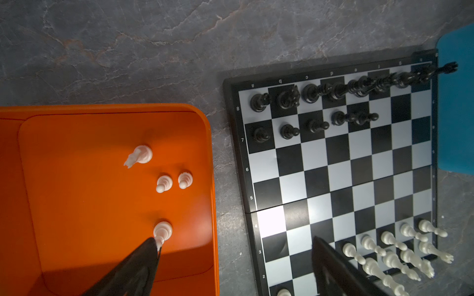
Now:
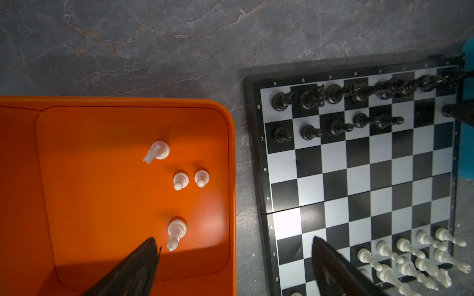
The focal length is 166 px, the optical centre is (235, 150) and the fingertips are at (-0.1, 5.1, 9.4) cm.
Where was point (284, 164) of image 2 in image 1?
[265, 163]
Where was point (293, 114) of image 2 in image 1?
[272, 114]
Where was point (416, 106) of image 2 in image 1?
[392, 102]
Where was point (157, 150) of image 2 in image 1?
[137, 154]
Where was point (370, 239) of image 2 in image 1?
[355, 234]
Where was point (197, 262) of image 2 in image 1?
[184, 263]
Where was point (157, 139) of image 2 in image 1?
[140, 144]
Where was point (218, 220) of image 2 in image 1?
[202, 221]
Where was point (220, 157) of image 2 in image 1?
[203, 158]
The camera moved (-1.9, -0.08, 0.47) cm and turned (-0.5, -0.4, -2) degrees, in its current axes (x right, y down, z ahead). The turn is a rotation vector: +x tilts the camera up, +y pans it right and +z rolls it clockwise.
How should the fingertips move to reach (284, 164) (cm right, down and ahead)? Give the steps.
In image 1: (265, 163)
Lens distortion: small
With the camera's turn undone = (265, 163) rotated by (0.5, 0.4, 2) degrees = (266, 163)
Parallax in x = 266 - 284 = -18 px
Pixels from centre = 266 - 235 = 31 px
Depth = (focal length * move right - pixels from centre * move ahead) / parallax = (166 * (-1.9) - 31 * 0.47) / (-18) = (-315.4 - 14.57) / (-18) = -329.97 / (-18) = 18.3 cm
Right of the camera = (x - centre x) * depth / focal length = (284 - 235) * 18.3 / 166 = 5.4 cm
Down from the camera = (y - centre y) * depth / focal length = (164 - 150) * 18.3 / 166 = 1.5 cm
Offset = (right, down, depth) - fingertips = (5.4, 1.5, 18.3) - (-0.1, 5.1, 9.4) = (5.5, -3.6, 8.9) cm
Would closing now pinch that exact spot? no
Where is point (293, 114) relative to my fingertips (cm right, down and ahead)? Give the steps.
In image 1: (272, 114)
Lens distortion: small
With the camera's turn undone = (272, 114) rotated by (0.5, 0.4, 2) degrees = (275, 114)
Parallax in x = 275 - 293 = -18 px
Pixels from centre = 275 - 235 = 40 px
Depth = (focal length * move right - pixels from centre * move ahead) / parallax = (166 * (-1.9) - 40 * 0.47) / (-18) = (-315.4 - 18.8) / (-18) = -334.2 / (-18) = 18.6 cm
Right of the camera ~ 6.6 cm
Down from the camera ~ -3.8 cm
Offset = (right, down, depth) - fingertips = (6.6, -3.8, 18.6) - (-0.1, 5.1, 9.4) = (6.7, -8.9, 9.2) cm
Would closing now pinch that exact spot? no
